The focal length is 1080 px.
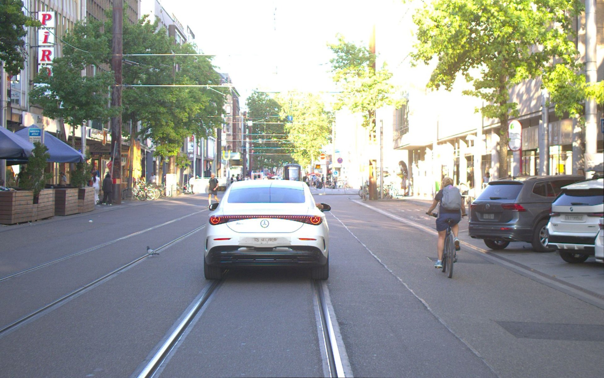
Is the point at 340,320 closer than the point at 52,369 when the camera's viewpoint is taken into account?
No

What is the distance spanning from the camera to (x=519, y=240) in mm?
23236

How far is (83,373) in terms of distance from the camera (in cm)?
837

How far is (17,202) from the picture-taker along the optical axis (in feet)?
105

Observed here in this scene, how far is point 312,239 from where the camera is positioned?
14.6 metres

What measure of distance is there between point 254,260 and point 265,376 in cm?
648

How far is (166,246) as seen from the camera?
2331 cm

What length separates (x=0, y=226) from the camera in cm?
3016

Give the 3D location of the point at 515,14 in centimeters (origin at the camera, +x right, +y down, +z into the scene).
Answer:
(565, -444, 2828)

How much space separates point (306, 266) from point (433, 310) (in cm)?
246

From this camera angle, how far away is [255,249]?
1463 centimetres

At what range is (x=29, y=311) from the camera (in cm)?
1225

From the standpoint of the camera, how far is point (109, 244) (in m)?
24.1

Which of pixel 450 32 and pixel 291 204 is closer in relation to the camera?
pixel 291 204

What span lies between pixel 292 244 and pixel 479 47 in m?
16.2

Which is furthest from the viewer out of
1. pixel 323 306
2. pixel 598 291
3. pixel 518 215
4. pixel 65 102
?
pixel 65 102

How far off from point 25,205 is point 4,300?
1971 centimetres

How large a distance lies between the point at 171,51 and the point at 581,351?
169 ft

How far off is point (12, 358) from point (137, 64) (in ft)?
179

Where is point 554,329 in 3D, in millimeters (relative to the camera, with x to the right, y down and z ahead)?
(2714, 1530, 11500)

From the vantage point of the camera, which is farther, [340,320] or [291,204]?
[291,204]

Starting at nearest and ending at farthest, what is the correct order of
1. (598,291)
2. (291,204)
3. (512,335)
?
1. (512,335)
2. (291,204)
3. (598,291)

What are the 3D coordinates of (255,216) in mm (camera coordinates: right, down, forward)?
(-601, 427, 14655)
